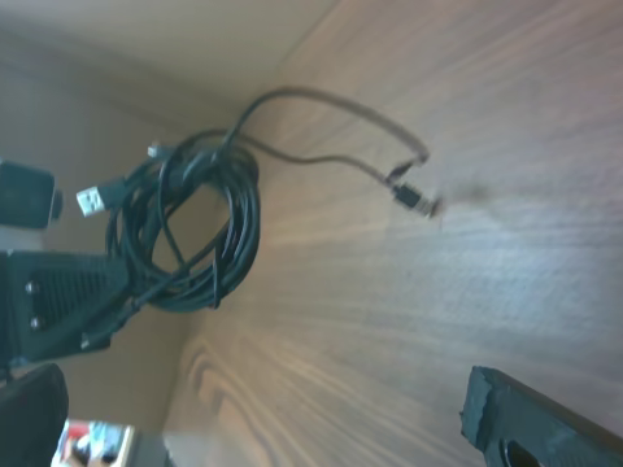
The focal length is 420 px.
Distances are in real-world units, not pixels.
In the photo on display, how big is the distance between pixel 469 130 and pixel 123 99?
822 millimetres

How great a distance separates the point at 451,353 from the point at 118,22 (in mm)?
844

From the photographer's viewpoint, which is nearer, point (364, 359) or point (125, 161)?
point (364, 359)

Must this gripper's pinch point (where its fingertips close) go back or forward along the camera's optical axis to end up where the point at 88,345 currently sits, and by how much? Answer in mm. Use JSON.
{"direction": "forward", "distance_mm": 140}

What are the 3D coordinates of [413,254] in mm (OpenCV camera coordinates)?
(82, 17, 353)

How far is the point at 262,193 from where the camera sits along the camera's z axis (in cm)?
72.1

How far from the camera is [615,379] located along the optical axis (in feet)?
0.687

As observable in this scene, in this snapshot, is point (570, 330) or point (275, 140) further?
point (275, 140)

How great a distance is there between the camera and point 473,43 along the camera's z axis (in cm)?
35.8

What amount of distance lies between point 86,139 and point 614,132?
0.924 metres

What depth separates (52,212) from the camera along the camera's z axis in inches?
10.95

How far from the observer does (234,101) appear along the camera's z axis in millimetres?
997

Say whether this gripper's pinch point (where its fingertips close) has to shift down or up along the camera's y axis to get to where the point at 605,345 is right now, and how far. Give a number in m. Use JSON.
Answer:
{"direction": "down", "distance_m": 0.020}

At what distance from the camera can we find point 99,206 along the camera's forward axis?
223 millimetres

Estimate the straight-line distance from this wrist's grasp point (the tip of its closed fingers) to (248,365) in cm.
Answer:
51.4

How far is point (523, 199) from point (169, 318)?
810 millimetres

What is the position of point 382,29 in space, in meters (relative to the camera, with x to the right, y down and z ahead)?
(0.082, -0.240, 0.502)

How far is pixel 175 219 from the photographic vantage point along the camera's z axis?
0.938 meters

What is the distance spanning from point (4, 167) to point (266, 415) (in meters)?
0.387

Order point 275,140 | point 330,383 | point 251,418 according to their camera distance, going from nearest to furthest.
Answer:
1. point 330,383
2. point 251,418
3. point 275,140

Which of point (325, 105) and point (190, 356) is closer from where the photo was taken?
point (325, 105)

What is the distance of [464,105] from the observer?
347 millimetres

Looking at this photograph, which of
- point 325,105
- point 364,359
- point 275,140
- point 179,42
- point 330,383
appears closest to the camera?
point 364,359

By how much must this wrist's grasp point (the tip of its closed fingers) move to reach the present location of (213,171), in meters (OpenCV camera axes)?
(-0.042, -0.067, 0.122)

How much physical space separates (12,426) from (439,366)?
0.275 m

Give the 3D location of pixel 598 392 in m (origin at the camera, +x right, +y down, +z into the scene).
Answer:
(0.137, 0.076, 0.214)

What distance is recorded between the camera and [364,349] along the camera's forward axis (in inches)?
14.70
